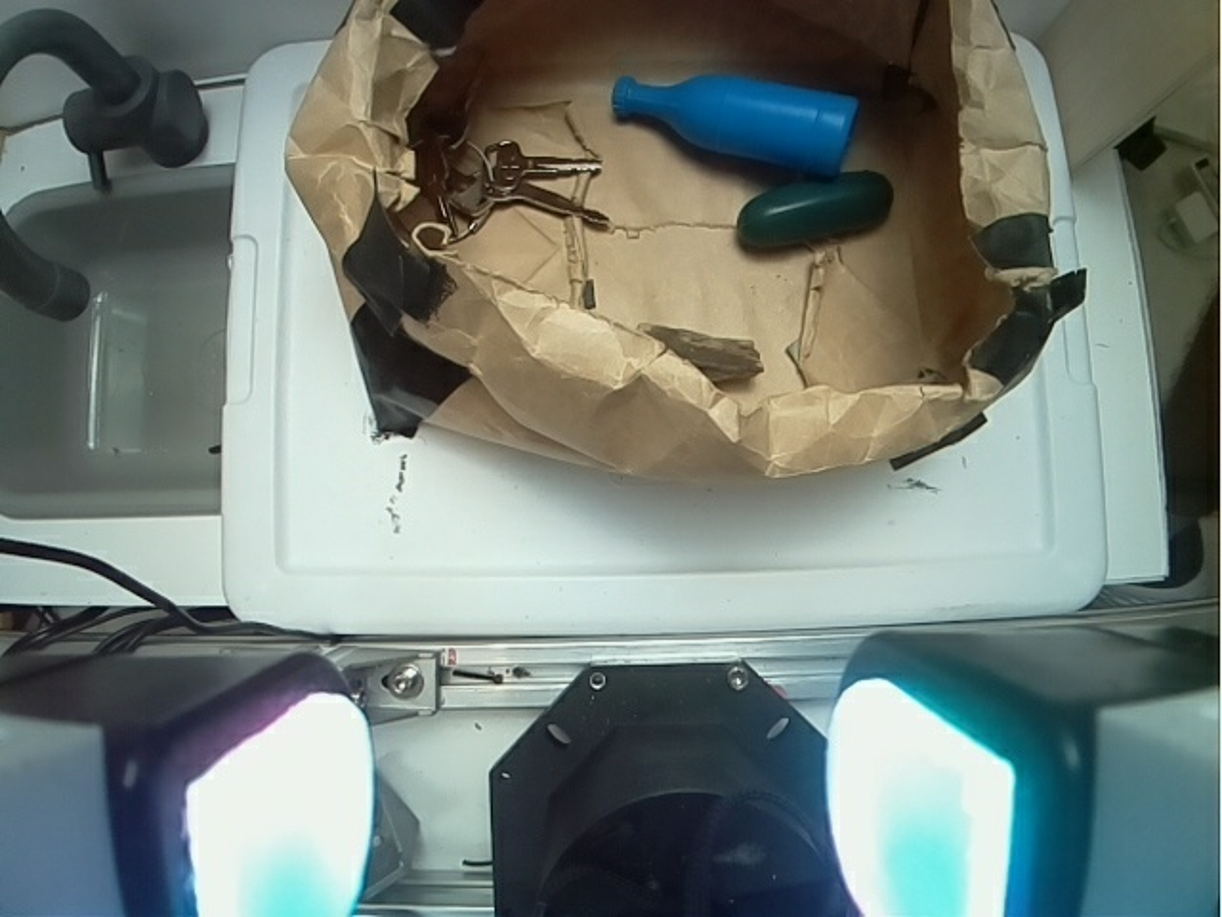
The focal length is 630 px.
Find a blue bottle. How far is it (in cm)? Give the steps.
Position in the image: (753, 119)
Edge pixels: (725, 151), (739, 78)
Span in pixels = sqrt((739 - 725)^2 + (151 - 78)^2) = 74 px
Real span ≈ 3.1 cm
Distance from the camera = focal length * real span / span in pixels = 630 * 3.1 / 74 = 26.4 cm
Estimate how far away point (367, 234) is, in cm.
20.2
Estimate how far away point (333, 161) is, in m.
0.213
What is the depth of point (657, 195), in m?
0.303
